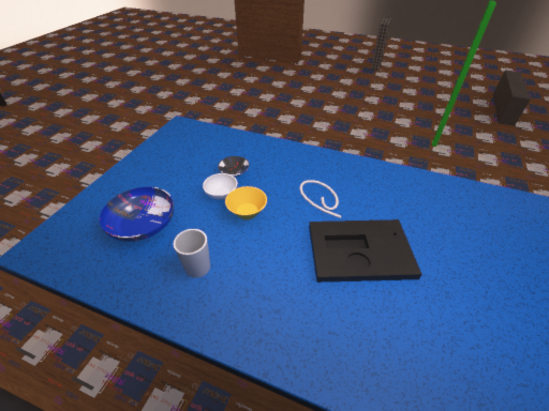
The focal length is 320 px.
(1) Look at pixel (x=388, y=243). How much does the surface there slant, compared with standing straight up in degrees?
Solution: 90
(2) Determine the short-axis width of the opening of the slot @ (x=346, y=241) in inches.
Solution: 1.4
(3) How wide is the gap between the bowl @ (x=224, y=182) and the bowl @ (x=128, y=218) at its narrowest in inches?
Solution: 2.9
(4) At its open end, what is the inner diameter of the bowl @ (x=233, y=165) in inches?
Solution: 3.0
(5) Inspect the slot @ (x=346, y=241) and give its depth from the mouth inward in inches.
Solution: 0.6
